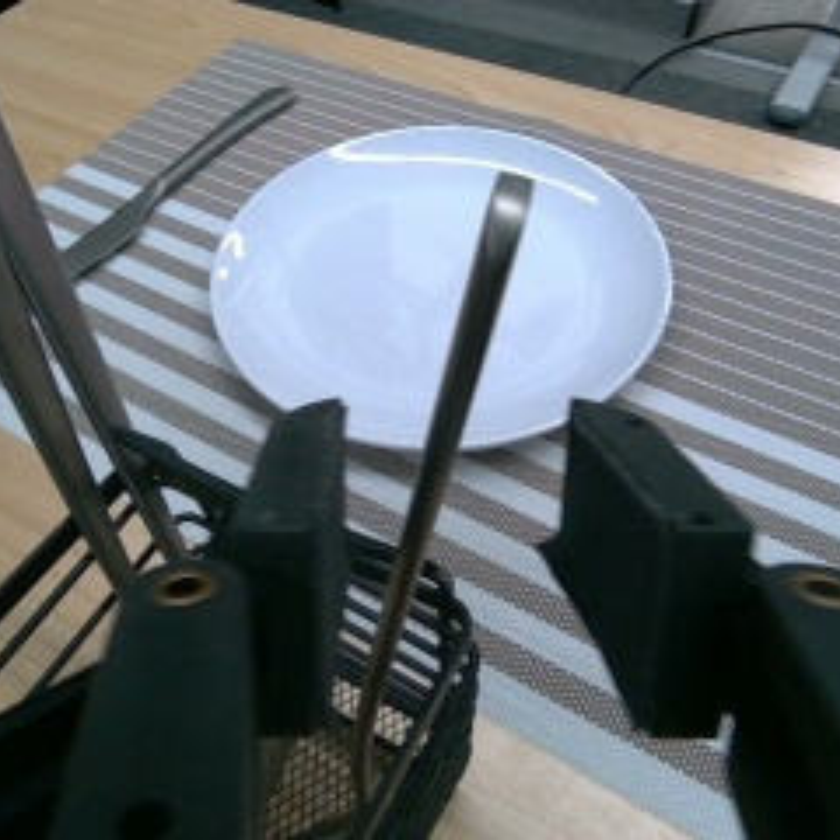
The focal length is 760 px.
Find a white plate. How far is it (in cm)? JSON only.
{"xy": [348, 243], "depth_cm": 36.7}
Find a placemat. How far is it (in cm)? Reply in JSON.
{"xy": [806, 376], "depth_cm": 31.0}
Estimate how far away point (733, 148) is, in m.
0.401
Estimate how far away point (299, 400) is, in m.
0.300
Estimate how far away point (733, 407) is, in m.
0.303
